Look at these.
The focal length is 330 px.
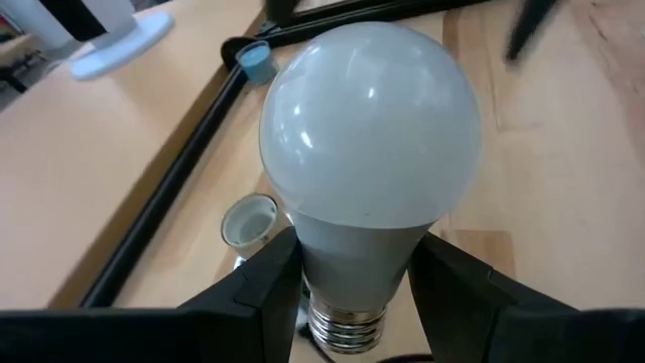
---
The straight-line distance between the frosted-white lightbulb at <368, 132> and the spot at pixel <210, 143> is 0.395 meters.
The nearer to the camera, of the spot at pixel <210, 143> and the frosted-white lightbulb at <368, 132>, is the frosted-white lightbulb at <368, 132>.
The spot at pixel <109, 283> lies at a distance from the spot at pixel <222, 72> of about 0.388 meters.
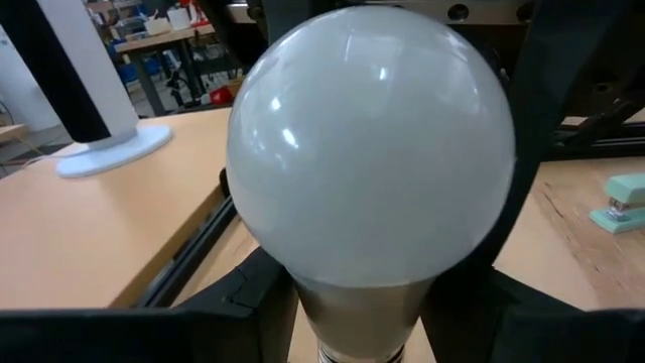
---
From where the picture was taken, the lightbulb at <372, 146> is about 0.049 meters away.
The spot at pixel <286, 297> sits 0.079 meters from the camera.
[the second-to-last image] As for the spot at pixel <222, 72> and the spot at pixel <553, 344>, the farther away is the spot at pixel <222, 72>.
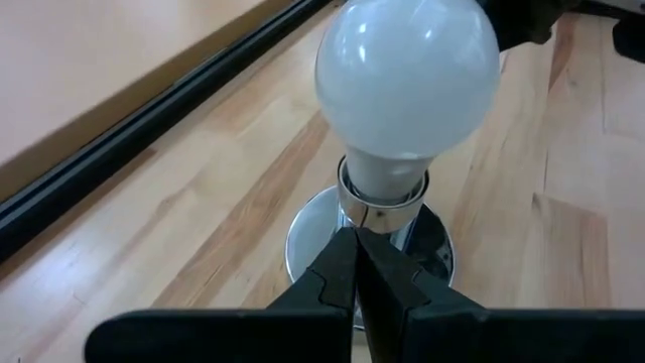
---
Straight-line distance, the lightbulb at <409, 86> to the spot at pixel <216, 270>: 0.161 meters.
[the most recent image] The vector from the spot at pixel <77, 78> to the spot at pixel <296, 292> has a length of 0.380 meters.
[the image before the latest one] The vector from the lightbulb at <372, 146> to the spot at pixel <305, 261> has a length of 0.023 meters.
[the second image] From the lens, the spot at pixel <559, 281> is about 0.304 meters away.
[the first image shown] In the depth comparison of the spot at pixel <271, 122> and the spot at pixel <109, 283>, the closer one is the spot at pixel <271, 122>.
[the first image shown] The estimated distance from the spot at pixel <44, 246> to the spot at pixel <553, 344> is 0.508 meters.
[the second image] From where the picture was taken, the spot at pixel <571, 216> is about 0.373 meters away.
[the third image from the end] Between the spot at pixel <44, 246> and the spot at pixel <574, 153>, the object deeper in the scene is the spot at pixel <44, 246>.
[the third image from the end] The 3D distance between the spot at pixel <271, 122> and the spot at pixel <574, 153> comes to 0.266 meters.
